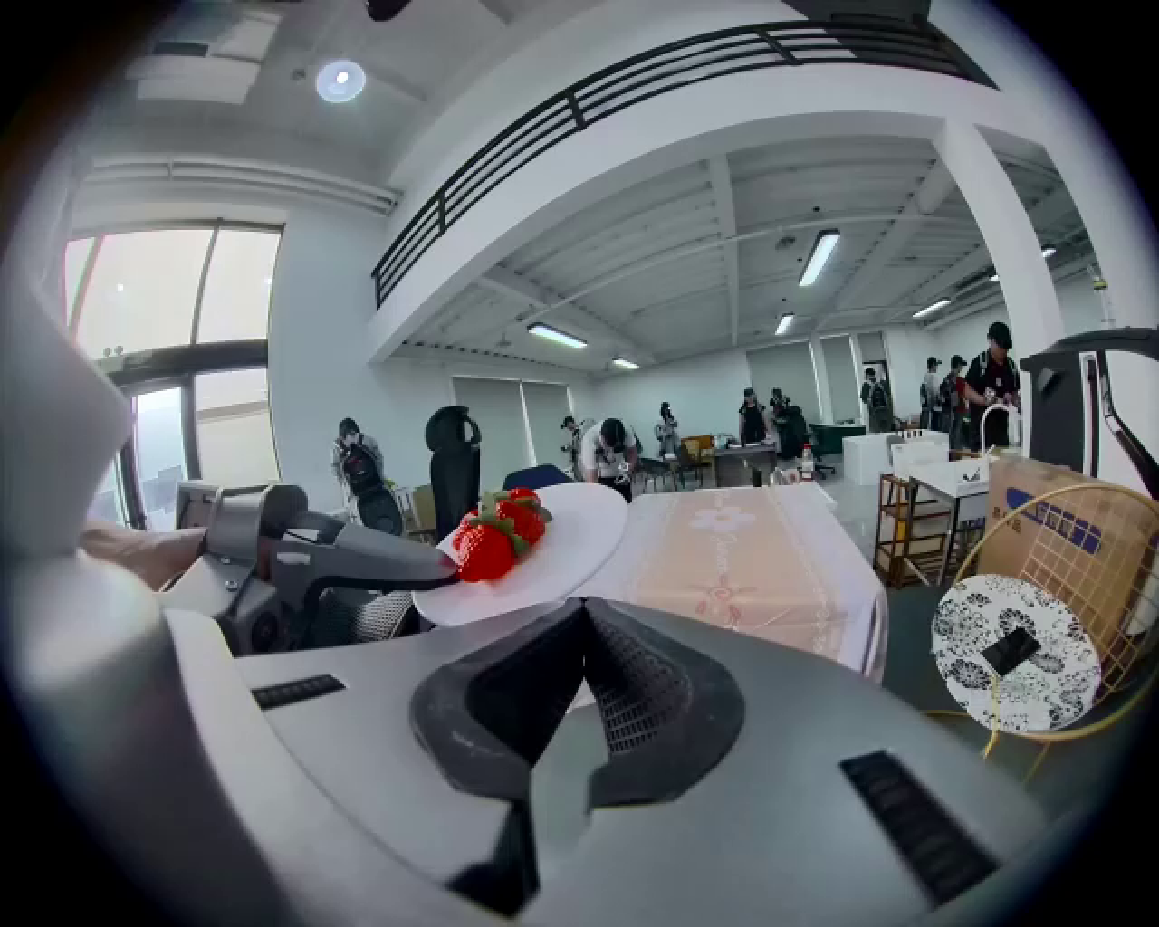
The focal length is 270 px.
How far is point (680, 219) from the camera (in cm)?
181.3
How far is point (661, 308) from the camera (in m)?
3.65
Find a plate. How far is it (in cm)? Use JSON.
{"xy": [562, 562], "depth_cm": 14.8}
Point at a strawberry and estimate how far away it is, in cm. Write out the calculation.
Position in the image: (484, 551)
Opposite edges: (486, 525), (486, 580)
Apparent size = 580 - 525 = 55 px
Physical size ≈ 3.2 cm
Depth = focal length · physical size / apparent size = 270 · 3.2 / 55 = 15.7 cm
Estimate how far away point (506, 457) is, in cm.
467.8
